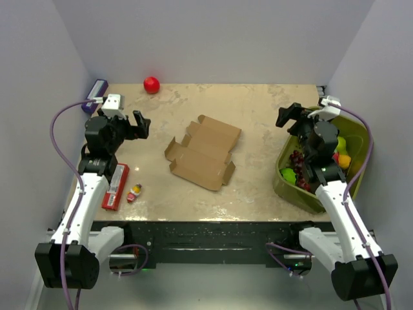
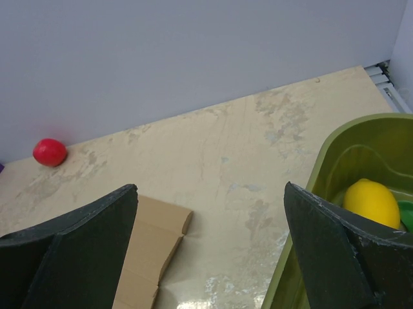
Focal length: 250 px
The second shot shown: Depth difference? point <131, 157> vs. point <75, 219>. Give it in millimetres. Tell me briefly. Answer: The gap is 548 mm.
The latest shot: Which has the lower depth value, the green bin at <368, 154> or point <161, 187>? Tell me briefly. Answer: The green bin at <368, 154> is closest.
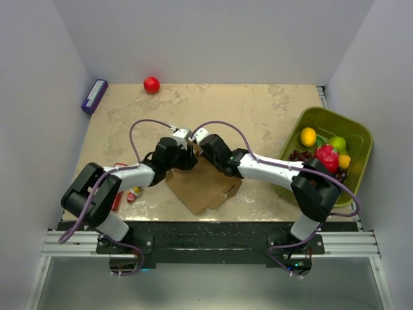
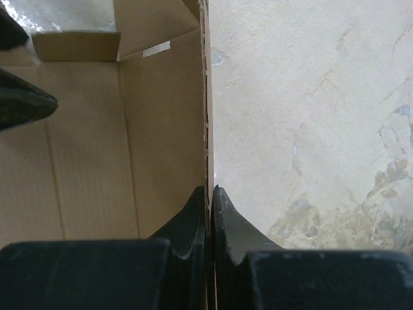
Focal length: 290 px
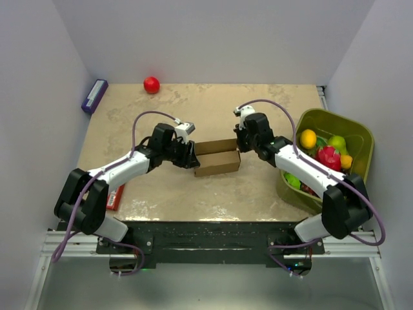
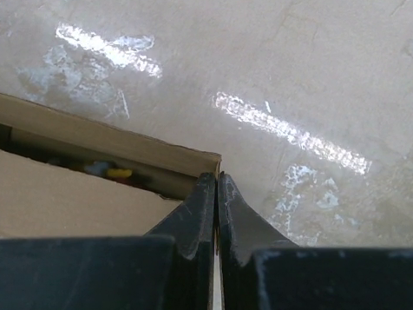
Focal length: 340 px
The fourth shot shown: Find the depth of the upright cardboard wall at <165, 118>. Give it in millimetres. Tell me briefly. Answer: 165 mm.
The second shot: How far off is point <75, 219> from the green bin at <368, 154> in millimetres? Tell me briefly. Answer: Just about 353 mm.
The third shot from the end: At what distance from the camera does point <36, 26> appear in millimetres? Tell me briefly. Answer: That's 176 mm.
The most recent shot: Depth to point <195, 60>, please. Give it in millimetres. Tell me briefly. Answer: Looks like 271 mm.
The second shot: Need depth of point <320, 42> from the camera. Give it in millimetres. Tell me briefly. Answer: Roughly 526 mm from the viewpoint.
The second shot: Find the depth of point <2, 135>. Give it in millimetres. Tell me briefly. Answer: Maybe 716 mm.
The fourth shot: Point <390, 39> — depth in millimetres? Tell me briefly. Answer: Around 296 mm.
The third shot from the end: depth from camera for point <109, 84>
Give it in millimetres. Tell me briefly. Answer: Approximately 194 mm.
